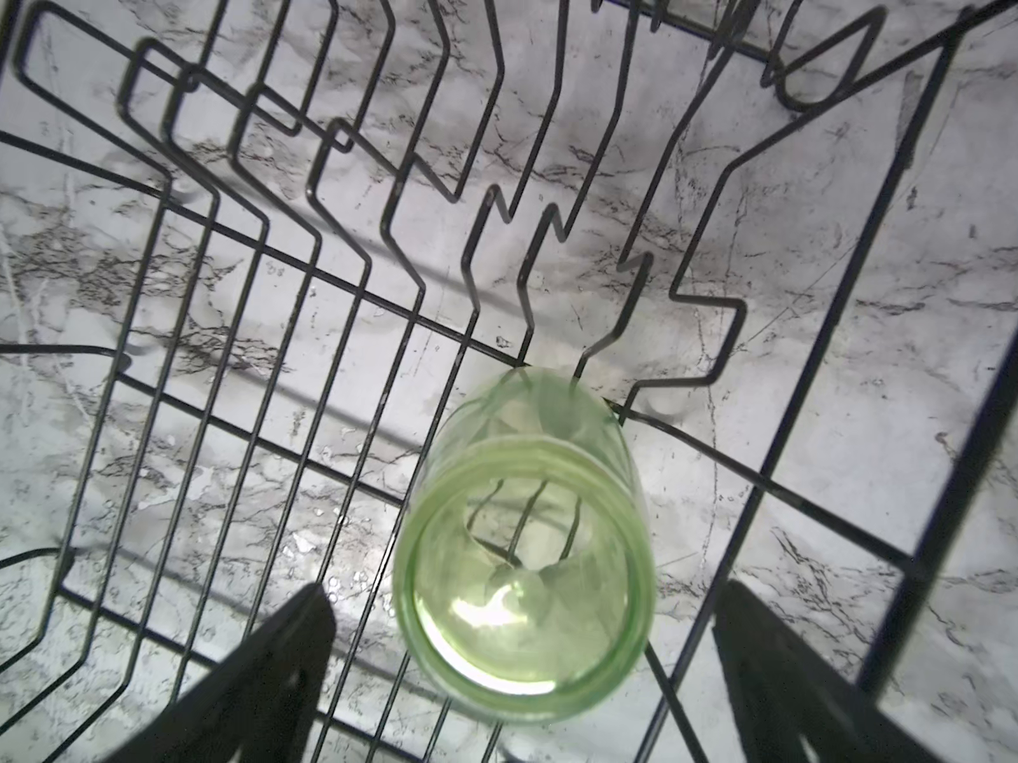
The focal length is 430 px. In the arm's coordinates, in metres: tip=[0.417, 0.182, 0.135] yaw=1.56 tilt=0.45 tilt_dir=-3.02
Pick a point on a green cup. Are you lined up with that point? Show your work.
Green cup: at (519, 650)
Spot straight below the gripper: (517, 595)
Error right in the image ≈ 0.001 m
Error up in the image ≈ -0.013 m
Image right, in the arm's axes = (cos(yaw), sin(yaw)) = (cos(1.56), sin(1.56)) = (0.011, 1.000)
Image up, in the arm's axes = (-sin(yaw), cos(yaw)) = (-1.000, 0.011)
Move = error right × image right + error up × image up = 0.001 × (0.011, 1.000) + (-0.013) × (-1.000, 0.011) = (0.013, 0.001) m
Goal = tip + move = (0.417, 0.182) + (0.013, 0.001) = (0.430, 0.183) m
Distance to move = √(0.013² + 0.001²) = 0.013 m
Lined up (within 0.02 m)? 0.013 < 0.02, so yes
